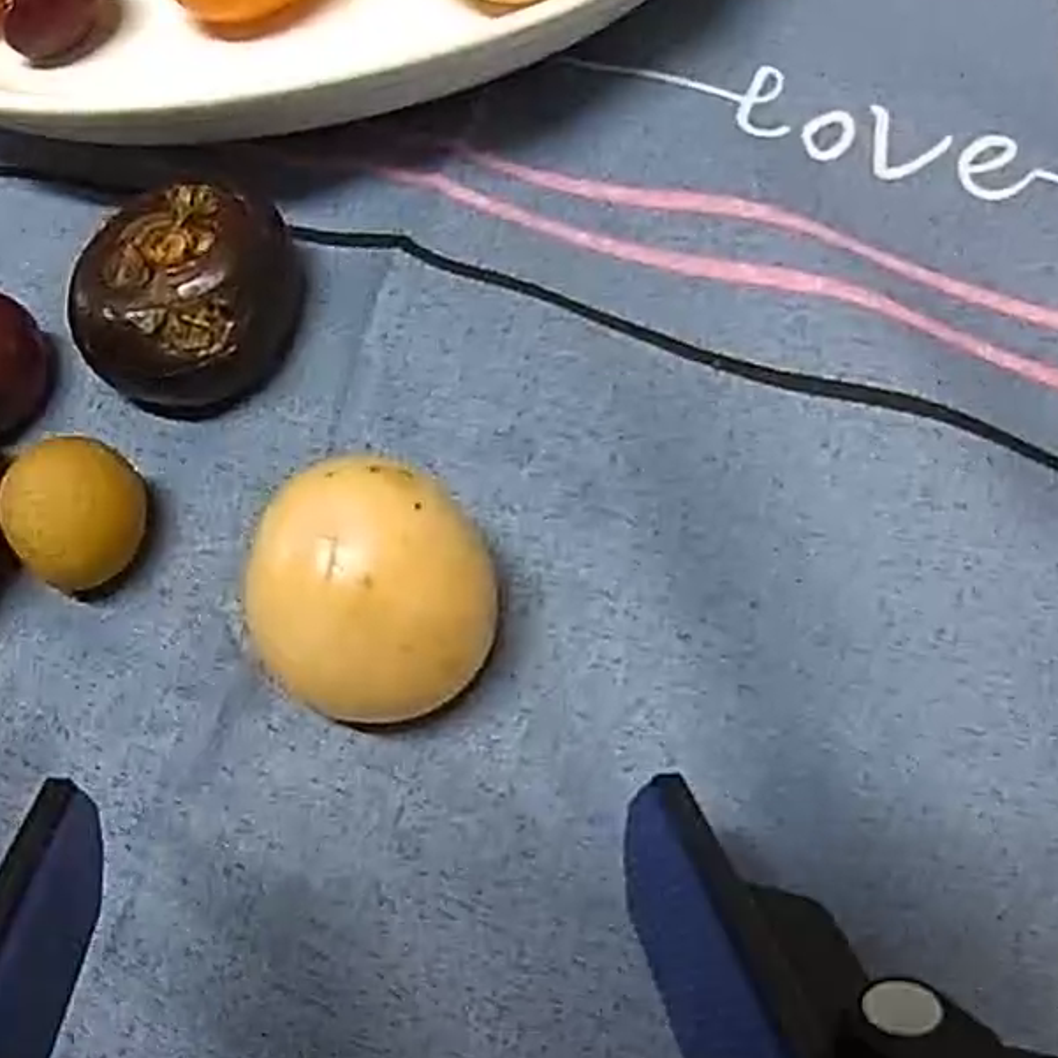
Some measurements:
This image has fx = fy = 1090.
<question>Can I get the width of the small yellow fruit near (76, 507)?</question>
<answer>The small yellow fruit near (76, 507) is approximately 2.7 centimetres in width.</answer>
